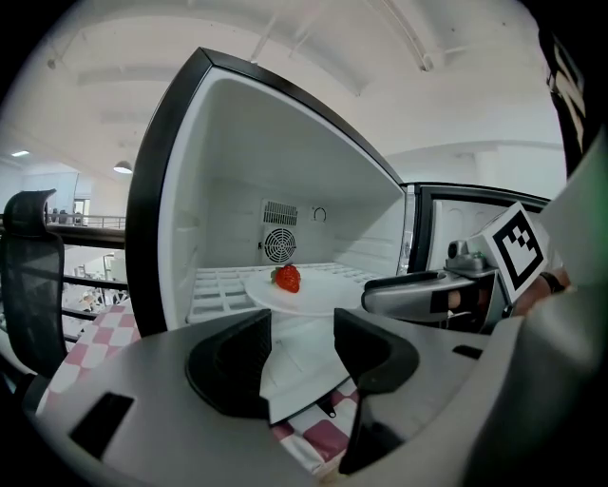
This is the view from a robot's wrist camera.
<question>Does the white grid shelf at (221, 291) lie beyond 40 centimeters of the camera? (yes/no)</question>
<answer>no</answer>
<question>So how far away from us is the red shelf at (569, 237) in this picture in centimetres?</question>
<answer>not visible</answer>
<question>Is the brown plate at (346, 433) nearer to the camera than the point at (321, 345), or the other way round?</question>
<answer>no brown plate in view</answer>
